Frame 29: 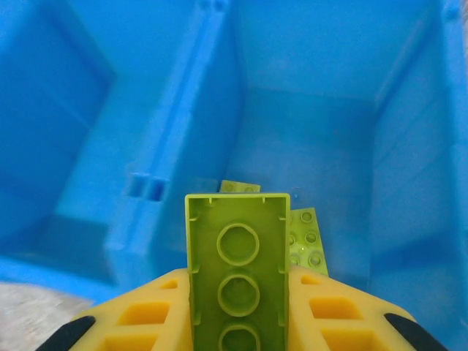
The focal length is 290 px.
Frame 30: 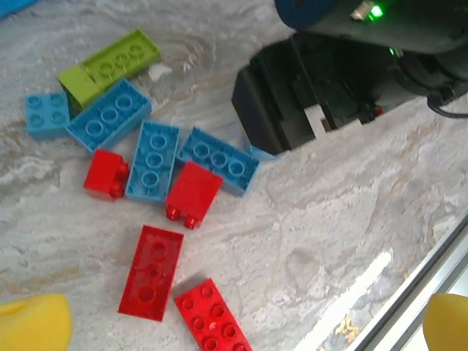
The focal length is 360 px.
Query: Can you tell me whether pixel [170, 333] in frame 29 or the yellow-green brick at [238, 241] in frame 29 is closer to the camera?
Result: pixel [170, 333] in frame 29
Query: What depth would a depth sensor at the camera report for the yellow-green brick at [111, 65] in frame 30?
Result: approximately 320 millimeters
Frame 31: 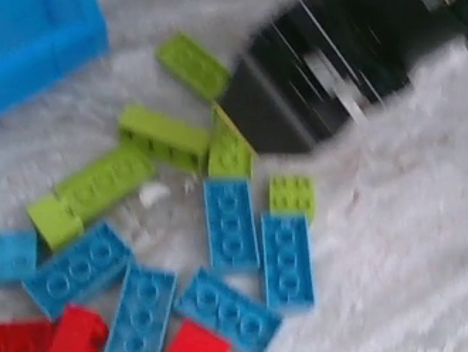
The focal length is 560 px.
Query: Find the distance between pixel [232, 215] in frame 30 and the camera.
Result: approximately 306 millimeters
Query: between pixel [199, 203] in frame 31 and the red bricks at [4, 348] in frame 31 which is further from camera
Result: pixel [199, 203] in frame 31
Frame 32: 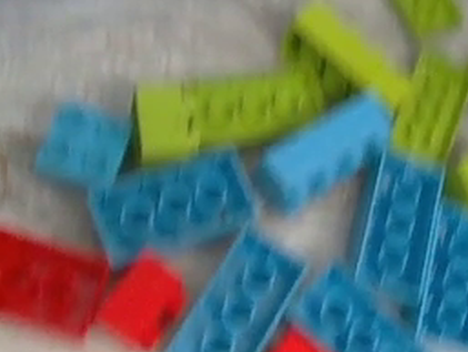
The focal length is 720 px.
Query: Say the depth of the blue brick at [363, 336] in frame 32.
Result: approximately 293 millimeters
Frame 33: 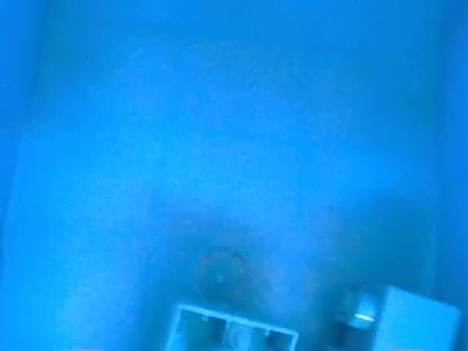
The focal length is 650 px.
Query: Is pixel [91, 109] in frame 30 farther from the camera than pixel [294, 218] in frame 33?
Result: yes
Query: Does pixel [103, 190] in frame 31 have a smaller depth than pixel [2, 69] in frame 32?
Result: no
